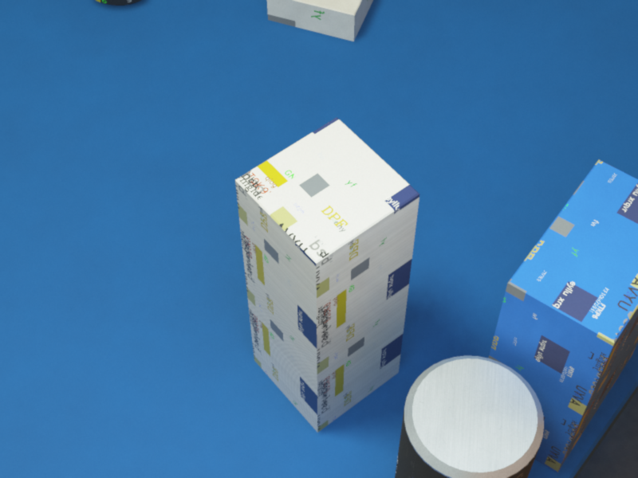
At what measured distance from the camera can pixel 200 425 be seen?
0.699 m

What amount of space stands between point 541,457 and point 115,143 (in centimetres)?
38.8

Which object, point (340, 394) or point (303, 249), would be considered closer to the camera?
point (303, 249)

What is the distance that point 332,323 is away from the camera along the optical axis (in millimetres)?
597

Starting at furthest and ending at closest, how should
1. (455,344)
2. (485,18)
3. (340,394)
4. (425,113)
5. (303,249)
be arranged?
(485,18) > (425,113) > (455,344) > (340,394) > (303,249)

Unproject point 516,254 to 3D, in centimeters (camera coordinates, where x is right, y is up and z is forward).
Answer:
(13.8, -1.1, 77.3)

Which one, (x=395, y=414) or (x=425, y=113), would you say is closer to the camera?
(x=395, y=414)

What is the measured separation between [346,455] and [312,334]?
12.2cm

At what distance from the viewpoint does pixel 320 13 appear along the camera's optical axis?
87.9 centimetres

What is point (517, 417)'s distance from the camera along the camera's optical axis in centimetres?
58.1

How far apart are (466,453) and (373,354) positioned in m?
0.116

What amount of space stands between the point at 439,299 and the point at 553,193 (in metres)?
0.127

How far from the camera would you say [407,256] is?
0.603 m

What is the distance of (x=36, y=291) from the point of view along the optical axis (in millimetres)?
756

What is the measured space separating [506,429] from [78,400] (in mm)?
285

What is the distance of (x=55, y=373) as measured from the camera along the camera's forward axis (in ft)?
2.363

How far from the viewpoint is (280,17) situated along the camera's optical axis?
89.8 cm

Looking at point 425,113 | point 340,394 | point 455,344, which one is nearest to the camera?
point 340,394

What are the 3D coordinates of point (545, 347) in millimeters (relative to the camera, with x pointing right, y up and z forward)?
(120, -58, 587)

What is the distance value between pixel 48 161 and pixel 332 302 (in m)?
0.333

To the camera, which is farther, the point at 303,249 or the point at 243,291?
the point at 243,291

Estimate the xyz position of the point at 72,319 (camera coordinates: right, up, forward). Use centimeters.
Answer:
(-16.6, -5.4, 74.4)

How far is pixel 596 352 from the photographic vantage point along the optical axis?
0.561 meters
